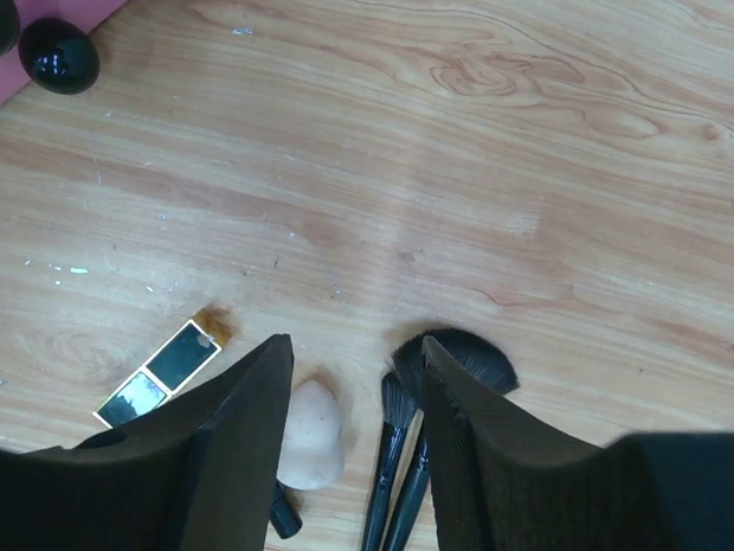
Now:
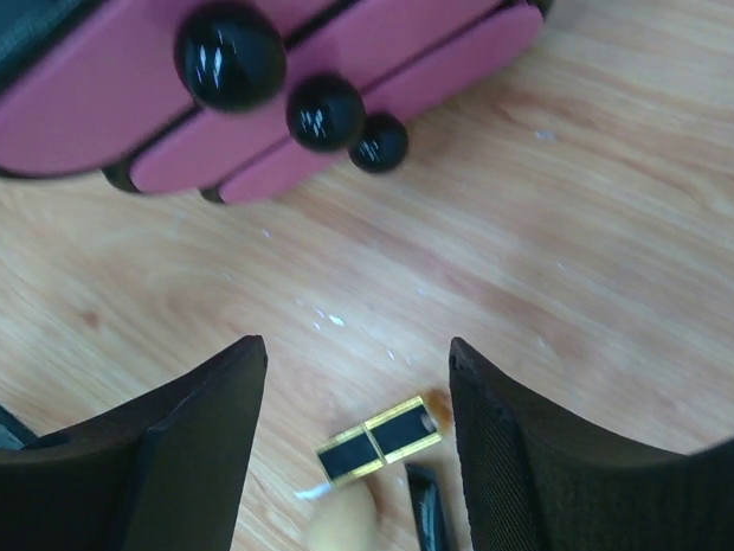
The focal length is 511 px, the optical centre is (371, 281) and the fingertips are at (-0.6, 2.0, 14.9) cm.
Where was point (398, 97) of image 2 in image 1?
[72, 3]
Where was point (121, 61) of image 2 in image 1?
out of view
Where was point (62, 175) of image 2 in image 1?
out of view
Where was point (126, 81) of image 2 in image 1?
out of view
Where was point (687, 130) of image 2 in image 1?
[364, 11]
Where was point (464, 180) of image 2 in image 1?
[176, 91]
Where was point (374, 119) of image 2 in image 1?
[41, 24]
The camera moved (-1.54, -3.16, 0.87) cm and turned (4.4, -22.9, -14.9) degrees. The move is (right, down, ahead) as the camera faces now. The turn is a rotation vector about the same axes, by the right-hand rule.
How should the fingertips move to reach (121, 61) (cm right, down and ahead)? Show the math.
Same point in image 1: out of view, so can't triangulate
Estimated depth ≈ 14.4 cm
Right of the camera = (x - centre x) · depth / focal length = (121 - 371) · 14.4 / 511 = -7.0 cm
Down from the camera = (y - centre y) · depth / focal length = (61 - 281) · 14.4 / 511 = -6.2 cm
From the fingertips = (right, down, depth) - fingertips = (-7.0, -6.2, 14.4) - (-0.6, 2.0, 14.9) = (-6.4, -8.2, -0.5) cm
Would closing now pinch that exact spot? no
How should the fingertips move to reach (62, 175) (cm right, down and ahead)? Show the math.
Same point in image 1: out of view, so can't triangulate
Estimated depth ≈ 18.4 cm
Right of the camera ≈ -11.3 cm
Down from the camera ≈ -3.9 cm
From the fingertips = (right, down, depth) - fingertips = (-11.3, -3.9, 18.4) - (-0.6, 2.0, 14.9) = (-10.7, -5.9, 3.5) cm
Would closing now pinch that exact spot? no
